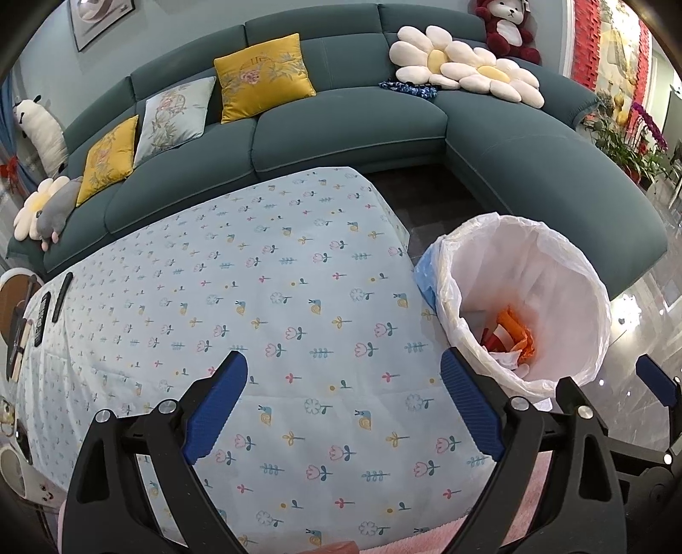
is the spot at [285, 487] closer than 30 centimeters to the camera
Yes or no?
yes
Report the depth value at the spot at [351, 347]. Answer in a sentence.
The depth of the spot at [351, 347] is 26.4 centimeters.
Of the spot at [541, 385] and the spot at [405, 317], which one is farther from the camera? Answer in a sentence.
Checking the spot at [405, 317] against the spot at [541, 385], the farther from the camera turns out to be the spot at [405, 317].
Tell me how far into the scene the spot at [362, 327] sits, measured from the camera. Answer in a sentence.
The distance between the lens and the spot at [362, 327] is 27.6 centimeters.
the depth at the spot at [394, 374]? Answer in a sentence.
Seen from the camera, the spot at [394, 374] lies at a depth of 24.1 centimeters.
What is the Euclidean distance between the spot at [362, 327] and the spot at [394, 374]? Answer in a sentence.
The Euclidean distance from the spot at [362, 327] to the spot at [394, 374] measures 6.2 centimeters.
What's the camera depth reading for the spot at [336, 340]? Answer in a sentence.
The distance between the camera and the spot at [336, 340] comes out to 27.1 centimeters.
